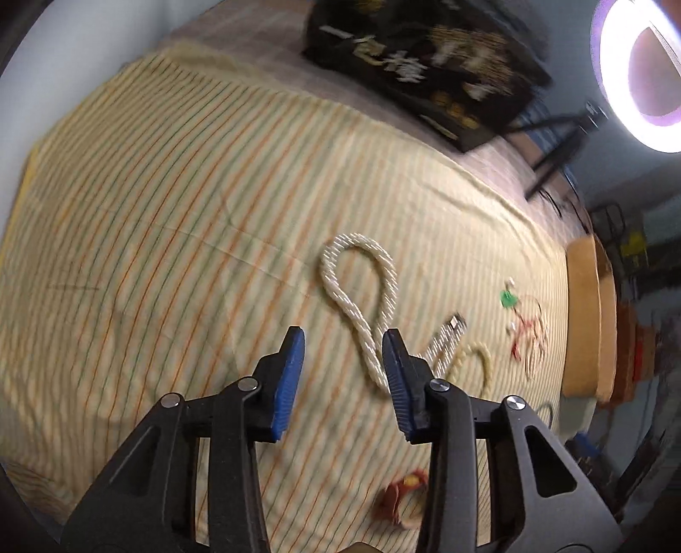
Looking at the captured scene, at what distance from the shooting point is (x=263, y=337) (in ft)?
0.408

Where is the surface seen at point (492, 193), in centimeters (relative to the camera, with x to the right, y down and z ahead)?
(15.7, -7.8, 23.1)

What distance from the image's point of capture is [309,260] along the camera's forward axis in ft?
0.470

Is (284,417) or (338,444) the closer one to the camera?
(284,417)

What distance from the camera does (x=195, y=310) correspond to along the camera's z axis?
0.114 meters

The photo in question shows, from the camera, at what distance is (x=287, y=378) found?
8.1cm

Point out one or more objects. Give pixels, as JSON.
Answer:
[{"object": "looped white pearl necklace", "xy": [362, 293]}]

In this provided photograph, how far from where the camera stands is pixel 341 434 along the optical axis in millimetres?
127

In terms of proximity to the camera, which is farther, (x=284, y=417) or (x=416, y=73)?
(x=416, y=73)

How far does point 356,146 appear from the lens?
0.175 m

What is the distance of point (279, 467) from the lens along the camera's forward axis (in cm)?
10.9

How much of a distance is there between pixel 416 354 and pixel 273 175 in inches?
5.54

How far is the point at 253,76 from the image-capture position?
15.6 centimetres

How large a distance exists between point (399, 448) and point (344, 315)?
9.7cm

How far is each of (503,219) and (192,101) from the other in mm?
294

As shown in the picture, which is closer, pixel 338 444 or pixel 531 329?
pixel 338 444

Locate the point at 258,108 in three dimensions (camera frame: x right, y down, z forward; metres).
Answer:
(-0.057, -0.111, 0.151)

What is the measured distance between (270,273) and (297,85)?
151 mm
